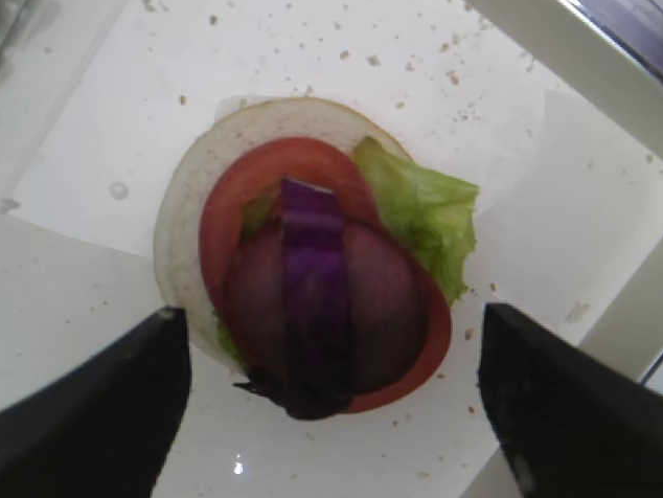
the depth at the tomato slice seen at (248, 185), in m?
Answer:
~0.149 m
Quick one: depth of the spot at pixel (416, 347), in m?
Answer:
~0.149 m
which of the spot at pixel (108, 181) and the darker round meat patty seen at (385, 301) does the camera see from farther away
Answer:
The spot at pixel (108, 181)
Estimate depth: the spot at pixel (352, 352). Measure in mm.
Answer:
~139 mm
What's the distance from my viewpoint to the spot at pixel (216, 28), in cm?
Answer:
~16.0 cm
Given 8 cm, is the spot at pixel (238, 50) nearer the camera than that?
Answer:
No
